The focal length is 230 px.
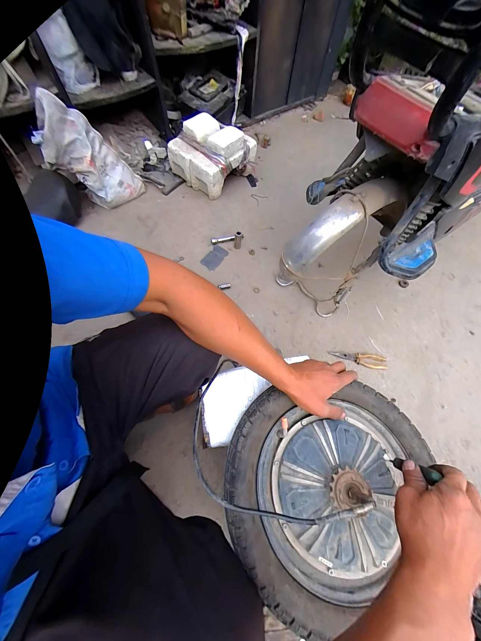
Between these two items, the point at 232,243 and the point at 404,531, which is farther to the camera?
the point at 232,243

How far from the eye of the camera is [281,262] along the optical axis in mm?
631

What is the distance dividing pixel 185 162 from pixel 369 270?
0.962 meters

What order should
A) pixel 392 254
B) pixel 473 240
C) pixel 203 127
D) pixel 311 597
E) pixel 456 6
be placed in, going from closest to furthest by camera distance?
1. pixel 456 6
2. pixel 311 597
3. pixel 392 254
4. pixel 473 240
5. pixel 203 127

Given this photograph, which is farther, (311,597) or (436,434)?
(436,434)

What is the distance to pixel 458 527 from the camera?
247 mm

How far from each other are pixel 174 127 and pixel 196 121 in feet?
0.939

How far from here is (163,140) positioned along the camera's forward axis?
4.031 ft

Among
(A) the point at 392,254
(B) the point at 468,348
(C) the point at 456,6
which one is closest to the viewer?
(C) the point at 456,6

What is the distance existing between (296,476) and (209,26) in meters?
2.516

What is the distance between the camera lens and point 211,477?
0.638 metres

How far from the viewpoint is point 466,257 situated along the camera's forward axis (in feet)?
3.369

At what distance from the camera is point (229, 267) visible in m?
0.945

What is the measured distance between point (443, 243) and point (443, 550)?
49.44 inches

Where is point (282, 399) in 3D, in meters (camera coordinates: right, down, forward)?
(0.077, 0.145, 0.418)

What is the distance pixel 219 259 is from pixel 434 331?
89.6 centimetres

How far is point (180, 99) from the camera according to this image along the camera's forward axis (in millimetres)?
1377

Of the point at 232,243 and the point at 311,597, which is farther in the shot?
the point at 232,243

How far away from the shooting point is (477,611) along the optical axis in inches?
20.86

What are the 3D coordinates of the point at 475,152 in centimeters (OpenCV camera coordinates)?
(36.9, -26.4, 35.6)

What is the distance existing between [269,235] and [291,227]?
0.111 meters

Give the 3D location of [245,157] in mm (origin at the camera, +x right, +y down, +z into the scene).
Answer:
(26, -846, 1176)

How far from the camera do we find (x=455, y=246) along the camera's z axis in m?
1.055
